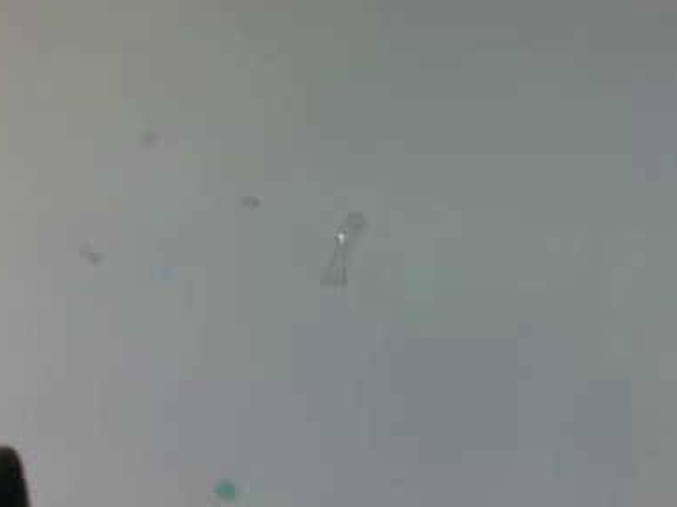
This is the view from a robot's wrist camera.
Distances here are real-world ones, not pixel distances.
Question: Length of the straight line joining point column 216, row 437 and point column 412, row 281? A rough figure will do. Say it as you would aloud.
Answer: Four inches

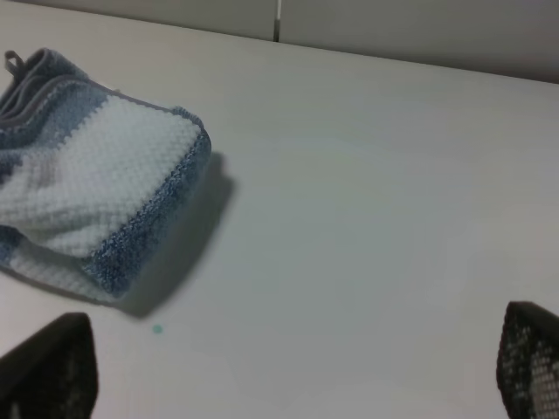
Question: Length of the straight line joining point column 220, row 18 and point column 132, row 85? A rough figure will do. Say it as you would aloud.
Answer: Six inches

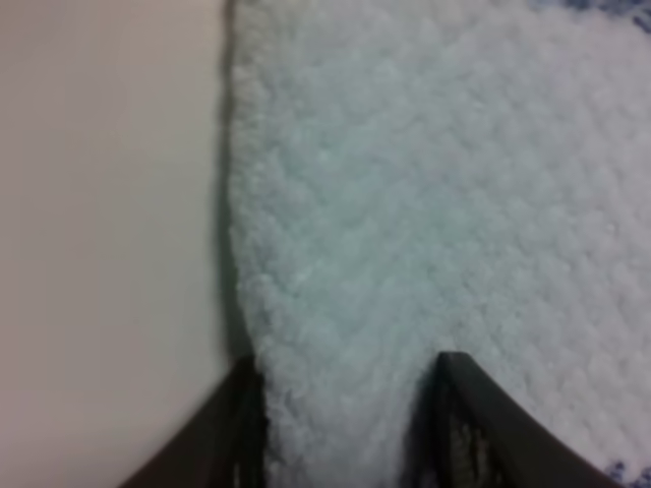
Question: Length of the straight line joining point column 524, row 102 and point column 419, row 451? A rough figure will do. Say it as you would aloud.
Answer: Three inches

